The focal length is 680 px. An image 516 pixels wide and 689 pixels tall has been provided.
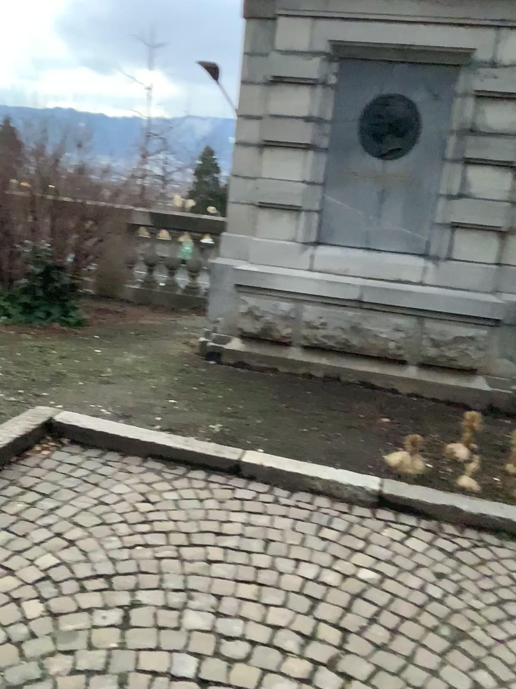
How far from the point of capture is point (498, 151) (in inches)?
183

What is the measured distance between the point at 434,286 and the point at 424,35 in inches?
65.1

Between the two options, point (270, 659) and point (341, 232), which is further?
point (341, 232)

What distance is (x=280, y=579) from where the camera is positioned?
2605mm

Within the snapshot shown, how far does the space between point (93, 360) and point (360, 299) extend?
1.94m

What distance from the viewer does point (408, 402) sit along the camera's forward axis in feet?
15.1

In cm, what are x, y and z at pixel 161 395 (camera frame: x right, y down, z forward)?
(-61, 32, 425)

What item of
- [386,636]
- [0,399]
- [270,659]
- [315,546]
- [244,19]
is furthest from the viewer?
[244,19]

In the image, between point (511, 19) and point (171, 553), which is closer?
point (171, 553)

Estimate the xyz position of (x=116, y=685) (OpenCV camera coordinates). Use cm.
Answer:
(-42, 100, 197)

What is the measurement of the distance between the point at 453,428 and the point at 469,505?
2.72 ft

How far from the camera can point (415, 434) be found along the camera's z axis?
3.86 meters

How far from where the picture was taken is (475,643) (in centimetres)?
238

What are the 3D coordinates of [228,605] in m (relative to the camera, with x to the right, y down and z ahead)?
(-0.10, 0.93, 2.41)

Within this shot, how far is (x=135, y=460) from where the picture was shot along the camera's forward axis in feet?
11.5

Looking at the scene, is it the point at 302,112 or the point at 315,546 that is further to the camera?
the point at 302,112

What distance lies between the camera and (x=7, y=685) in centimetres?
192

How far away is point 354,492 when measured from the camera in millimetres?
3339

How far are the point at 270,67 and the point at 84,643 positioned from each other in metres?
3.99

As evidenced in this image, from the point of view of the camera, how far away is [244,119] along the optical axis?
16.1 ft

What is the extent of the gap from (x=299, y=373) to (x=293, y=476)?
5.32 feet

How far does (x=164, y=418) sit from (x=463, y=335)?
2.24 metres

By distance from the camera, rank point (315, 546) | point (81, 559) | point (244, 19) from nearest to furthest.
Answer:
1. point (81, 559)
2. point (315, 546)
3. point (244, 19)
